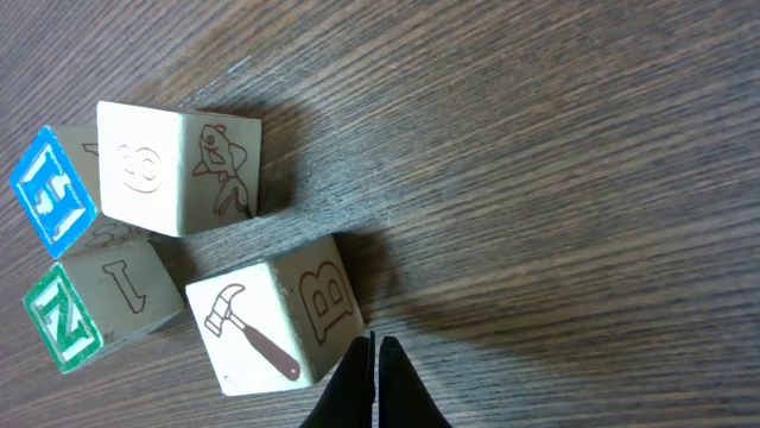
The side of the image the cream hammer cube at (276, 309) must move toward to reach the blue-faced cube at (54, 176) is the left.
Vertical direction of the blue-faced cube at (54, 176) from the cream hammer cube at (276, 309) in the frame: up
